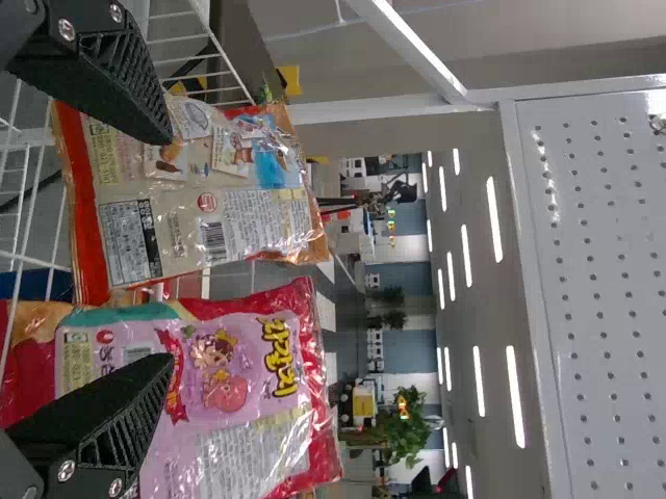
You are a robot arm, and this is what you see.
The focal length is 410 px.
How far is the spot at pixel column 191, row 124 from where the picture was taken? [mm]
316 millimeters.
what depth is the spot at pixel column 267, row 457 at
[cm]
30.0 centimeters.
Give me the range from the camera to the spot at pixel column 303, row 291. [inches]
14.9 inches.
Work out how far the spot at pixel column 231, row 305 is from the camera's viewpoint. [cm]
34.3 centimeters.
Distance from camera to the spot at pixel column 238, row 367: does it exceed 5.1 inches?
Yes.
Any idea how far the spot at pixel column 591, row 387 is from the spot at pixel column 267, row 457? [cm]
25.8 centimeters.
